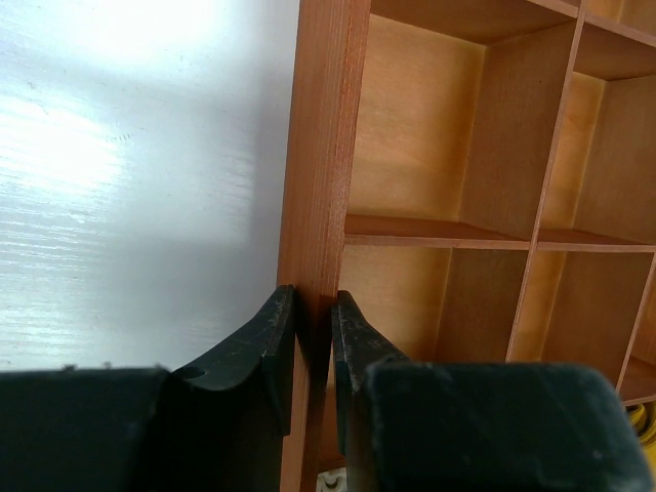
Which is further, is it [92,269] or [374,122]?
[374,122]

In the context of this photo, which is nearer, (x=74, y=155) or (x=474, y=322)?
(x=74, y=155)

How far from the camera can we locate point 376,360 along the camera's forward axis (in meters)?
0.082

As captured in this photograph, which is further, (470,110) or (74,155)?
(470,110)

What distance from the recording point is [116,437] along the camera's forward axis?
0.102ft

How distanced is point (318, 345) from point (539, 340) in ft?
0.547

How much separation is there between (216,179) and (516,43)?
13.0 centimetres

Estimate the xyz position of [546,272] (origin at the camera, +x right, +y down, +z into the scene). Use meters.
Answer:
(0.119, 0.011, 0.218)

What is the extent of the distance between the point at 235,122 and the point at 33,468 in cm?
13.0

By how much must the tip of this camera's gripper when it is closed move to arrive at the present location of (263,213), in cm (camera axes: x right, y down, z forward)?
(-2.0, -3.1, 0.7)

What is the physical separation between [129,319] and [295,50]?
4.54 inches

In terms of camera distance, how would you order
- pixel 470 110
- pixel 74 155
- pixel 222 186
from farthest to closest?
pixel 470 110
pixel 222 186
pixel 74 155

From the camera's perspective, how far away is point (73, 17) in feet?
0.385

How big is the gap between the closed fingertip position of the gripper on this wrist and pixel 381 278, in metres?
0.043

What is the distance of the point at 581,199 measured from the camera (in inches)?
8.29

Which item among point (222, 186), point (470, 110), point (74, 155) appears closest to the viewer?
point (74, 155)

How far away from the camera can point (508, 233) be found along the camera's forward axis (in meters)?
0.164

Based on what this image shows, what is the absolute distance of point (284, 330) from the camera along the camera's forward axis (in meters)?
0.103

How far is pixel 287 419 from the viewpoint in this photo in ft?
0.348

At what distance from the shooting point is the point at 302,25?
138 mm

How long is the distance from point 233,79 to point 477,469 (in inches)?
5.54

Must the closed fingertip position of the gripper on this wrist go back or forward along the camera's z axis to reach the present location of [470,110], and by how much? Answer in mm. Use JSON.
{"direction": "forward", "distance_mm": 28}

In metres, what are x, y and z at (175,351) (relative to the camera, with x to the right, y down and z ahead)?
(-0.061, 0.039, 0.157)

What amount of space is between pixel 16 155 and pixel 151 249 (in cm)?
4.8

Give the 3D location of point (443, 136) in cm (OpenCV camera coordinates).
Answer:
(4.9, -5.0, 17.5)

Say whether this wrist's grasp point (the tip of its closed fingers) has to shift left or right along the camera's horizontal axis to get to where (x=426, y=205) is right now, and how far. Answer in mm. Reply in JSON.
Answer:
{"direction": "right", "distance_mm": 49}

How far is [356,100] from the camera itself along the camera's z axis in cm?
10.8
